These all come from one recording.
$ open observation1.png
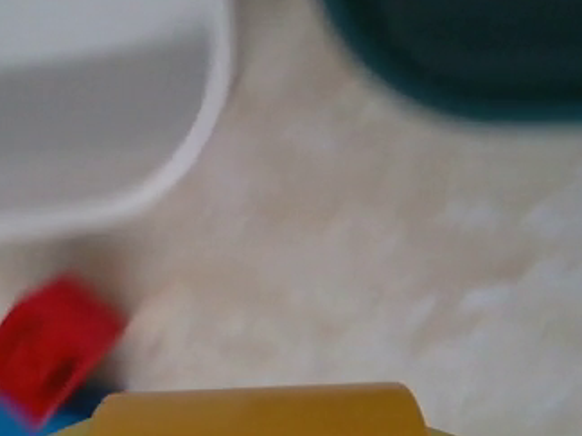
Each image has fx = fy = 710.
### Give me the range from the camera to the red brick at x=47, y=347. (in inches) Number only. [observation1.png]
8.9

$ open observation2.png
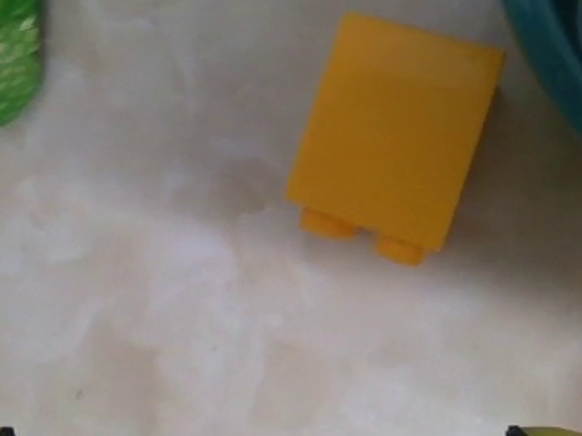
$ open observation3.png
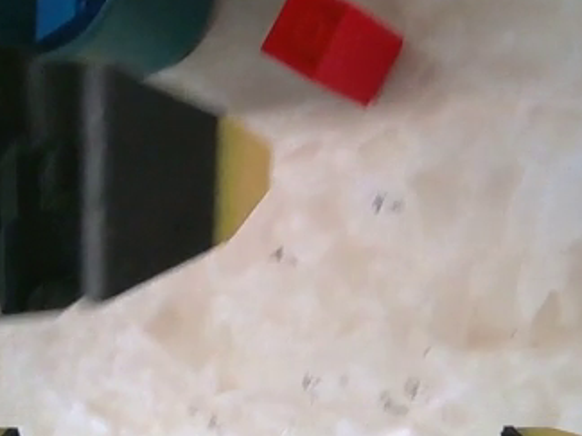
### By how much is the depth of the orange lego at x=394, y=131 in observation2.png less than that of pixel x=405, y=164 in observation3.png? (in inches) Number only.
5.7

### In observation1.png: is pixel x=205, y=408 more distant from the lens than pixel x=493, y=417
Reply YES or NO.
NO

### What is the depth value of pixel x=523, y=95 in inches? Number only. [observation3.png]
9.9

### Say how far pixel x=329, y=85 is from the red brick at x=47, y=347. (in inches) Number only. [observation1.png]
5.1

